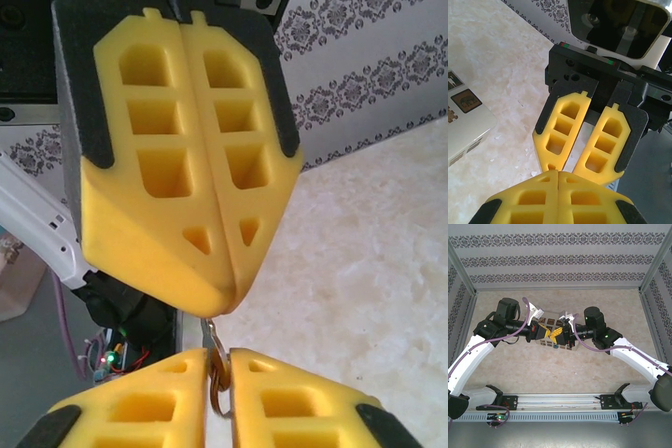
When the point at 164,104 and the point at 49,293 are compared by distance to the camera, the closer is the point at 164,104.
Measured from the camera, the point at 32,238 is 37.6 centimeters away.
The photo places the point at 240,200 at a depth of 7.9 centimeters.
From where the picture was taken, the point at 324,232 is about 52.9 centimeters away.
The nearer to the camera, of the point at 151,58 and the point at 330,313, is the point at 151,58.
